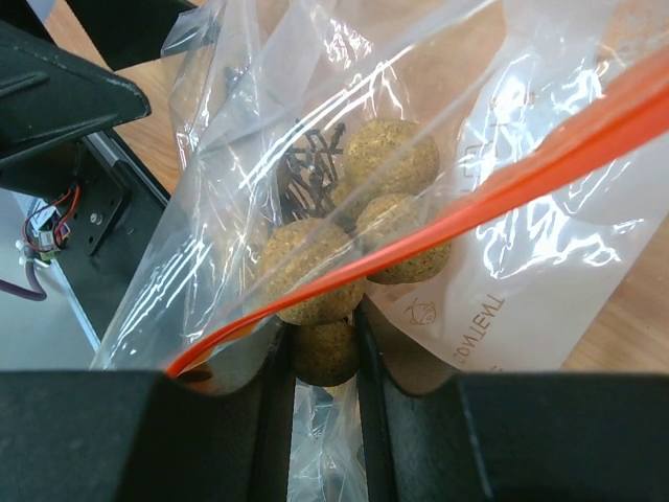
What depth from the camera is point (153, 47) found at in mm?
228

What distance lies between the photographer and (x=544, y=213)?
16.9cm

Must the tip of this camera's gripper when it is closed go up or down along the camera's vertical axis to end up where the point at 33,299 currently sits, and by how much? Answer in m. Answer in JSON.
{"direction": "down", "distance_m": 0.029}

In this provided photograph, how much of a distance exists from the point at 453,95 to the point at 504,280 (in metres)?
0.104

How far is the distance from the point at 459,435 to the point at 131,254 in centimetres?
33.8

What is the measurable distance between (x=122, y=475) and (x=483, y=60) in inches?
9.16

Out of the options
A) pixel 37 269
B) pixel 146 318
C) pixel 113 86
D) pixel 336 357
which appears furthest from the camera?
pixel 37 269

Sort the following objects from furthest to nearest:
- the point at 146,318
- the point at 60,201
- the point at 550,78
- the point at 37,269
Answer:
the point at 37,269
the point at 60,201
the point at 146,318
the point at 550,78

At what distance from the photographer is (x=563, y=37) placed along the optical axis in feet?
0.633

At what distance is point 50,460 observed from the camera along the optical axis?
0.030m

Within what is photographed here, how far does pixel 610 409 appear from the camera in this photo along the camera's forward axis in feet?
0.105

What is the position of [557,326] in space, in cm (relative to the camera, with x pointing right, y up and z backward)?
(9.2, -3.1, -16.2)

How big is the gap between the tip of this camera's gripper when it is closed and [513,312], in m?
0.081

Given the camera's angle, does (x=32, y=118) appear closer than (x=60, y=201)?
Yes

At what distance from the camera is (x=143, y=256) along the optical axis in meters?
0.318

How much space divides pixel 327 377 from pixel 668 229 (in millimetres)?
148

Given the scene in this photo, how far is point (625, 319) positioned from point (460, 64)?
14.6cm

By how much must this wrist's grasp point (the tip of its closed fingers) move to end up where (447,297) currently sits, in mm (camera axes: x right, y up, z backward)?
(53, -1, -31)

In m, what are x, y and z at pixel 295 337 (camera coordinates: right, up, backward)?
(-0.011, -0.027, -0.125)

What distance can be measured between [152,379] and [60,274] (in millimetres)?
420

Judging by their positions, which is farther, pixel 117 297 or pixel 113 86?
pixel 117 297

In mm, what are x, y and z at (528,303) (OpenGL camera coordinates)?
(82, -23, -167)

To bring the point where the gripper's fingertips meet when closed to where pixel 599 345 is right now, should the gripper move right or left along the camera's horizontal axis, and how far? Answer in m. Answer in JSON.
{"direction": "right", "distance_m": 0.112}

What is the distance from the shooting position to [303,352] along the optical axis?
0.403 ft

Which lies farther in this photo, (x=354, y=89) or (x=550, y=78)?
(x=354, y=89)

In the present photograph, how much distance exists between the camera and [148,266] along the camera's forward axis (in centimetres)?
31.1

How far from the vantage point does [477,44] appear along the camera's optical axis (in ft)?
0.692
